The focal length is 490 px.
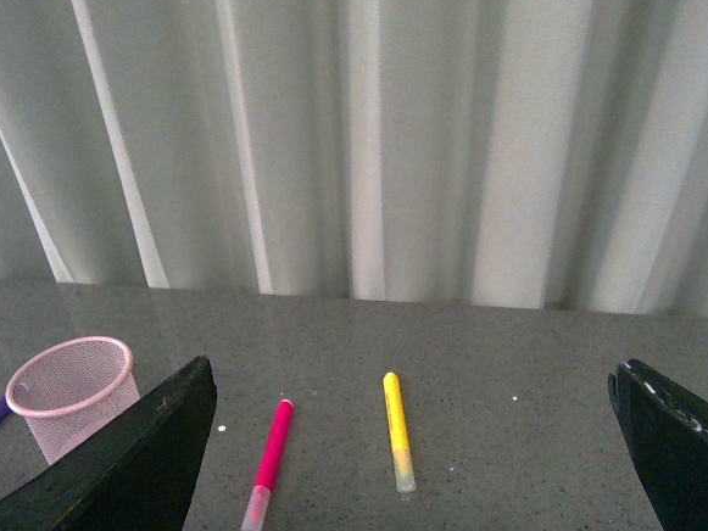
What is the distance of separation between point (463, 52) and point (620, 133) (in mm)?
202

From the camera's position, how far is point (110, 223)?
0.699 meters

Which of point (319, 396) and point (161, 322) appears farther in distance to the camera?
point (161, 322)

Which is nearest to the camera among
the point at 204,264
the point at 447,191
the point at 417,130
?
the point at 417,130

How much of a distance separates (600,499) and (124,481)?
1.383 feet

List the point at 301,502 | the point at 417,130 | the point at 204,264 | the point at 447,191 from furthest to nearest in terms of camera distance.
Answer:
1. the point at 204,264
2. the point at 447,191
3. the point at 417,130
4. the point at 301,502

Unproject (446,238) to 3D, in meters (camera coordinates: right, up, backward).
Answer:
(0.120, 0.036, -0.628)

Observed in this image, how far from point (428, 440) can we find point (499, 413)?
0.079 metres

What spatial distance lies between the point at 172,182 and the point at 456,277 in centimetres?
39.2

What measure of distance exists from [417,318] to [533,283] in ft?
0.506

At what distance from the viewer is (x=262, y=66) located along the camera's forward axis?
0.530 metres

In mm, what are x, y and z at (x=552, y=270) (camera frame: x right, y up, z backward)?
(256, -7, -619)

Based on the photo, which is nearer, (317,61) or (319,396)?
(319,396)

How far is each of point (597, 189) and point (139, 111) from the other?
1.812ft

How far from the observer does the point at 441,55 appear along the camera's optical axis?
0.510 m

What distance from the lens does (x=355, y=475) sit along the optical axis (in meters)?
0.416

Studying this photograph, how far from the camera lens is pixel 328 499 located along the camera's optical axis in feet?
1.298

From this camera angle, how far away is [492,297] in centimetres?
64.1

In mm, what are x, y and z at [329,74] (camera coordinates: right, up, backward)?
(-28, 218, -554)

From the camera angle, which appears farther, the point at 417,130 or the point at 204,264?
the point at 204,264

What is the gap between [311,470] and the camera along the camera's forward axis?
42.1 centimetres

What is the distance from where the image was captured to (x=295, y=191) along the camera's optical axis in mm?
616

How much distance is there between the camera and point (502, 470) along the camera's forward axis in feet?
1.356
